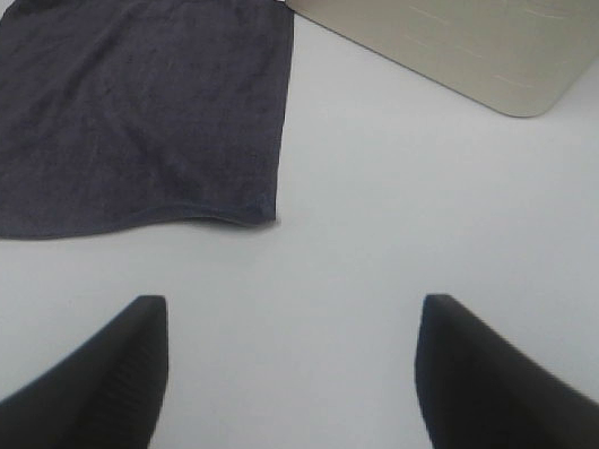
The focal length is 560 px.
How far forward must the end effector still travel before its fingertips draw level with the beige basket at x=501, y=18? Roughly 0.365 meters.
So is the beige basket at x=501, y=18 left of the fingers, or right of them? My answer: right.
